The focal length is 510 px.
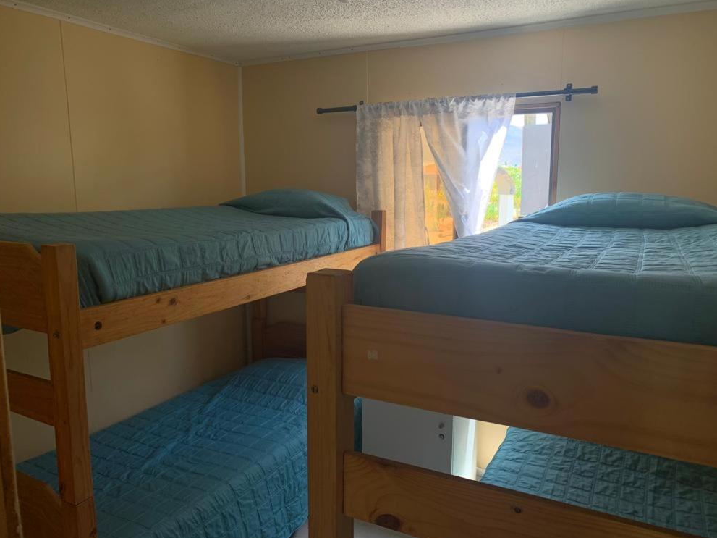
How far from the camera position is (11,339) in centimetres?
240

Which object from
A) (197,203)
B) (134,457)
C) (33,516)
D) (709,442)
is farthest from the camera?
(197,203)

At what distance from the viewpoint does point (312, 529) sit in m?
1.03

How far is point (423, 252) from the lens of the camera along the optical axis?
1092mm

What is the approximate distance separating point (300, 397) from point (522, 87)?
2.10 metres

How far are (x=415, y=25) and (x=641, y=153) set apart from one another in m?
1.34

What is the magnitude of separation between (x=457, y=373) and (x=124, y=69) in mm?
2807

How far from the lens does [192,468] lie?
219 cm

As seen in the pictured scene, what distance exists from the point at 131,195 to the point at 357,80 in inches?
61.0

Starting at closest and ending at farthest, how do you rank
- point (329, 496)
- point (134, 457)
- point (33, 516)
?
point (329, 496)
point (33, 516)
point (134, 457)

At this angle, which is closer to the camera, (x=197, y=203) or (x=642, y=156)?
(x=642, y=156)

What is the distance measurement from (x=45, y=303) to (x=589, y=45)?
2.69m

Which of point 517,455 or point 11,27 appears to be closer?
point 517,455

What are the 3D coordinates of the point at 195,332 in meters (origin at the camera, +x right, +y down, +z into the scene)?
(-1.08, 0.42, 3.40)

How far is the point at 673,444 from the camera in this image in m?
0.75

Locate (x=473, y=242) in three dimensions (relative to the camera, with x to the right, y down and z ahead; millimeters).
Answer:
(306, -69, 1372)

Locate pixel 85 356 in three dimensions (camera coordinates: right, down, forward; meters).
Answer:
(-1.45, 0.46, 2.72)

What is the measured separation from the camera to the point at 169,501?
195 cm

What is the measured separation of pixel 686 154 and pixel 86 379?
3266 millimetres

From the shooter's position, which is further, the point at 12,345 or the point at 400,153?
the point at 400,153

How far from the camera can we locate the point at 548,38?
274 cm

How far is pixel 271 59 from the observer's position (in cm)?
350

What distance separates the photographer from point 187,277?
185 cm
